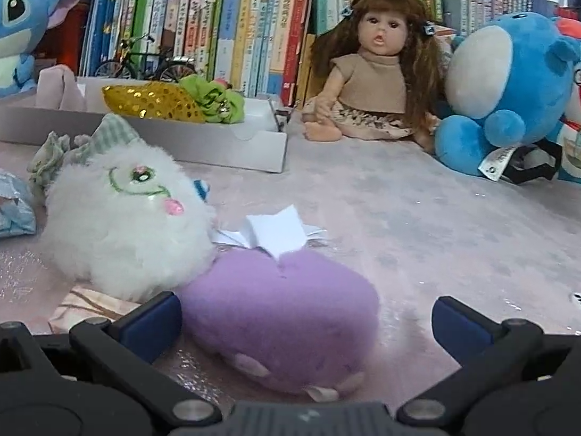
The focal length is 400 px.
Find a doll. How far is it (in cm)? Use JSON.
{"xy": [378, 59], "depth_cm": 50.6}
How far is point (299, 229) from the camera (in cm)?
19.4
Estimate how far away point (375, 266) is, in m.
0.231
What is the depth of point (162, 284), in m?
0.146
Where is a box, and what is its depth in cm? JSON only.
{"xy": [254, 144], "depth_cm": 32.6}
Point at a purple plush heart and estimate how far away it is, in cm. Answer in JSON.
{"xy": [295, 321], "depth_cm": 13.2}
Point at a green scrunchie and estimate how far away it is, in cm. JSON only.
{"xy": [222, 105], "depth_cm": 44.4}
